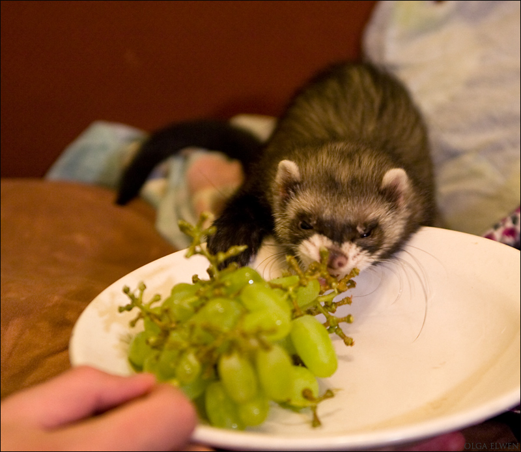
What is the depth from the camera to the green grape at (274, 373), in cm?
32.3
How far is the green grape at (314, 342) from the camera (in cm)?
34.8
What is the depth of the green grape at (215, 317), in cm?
33.0
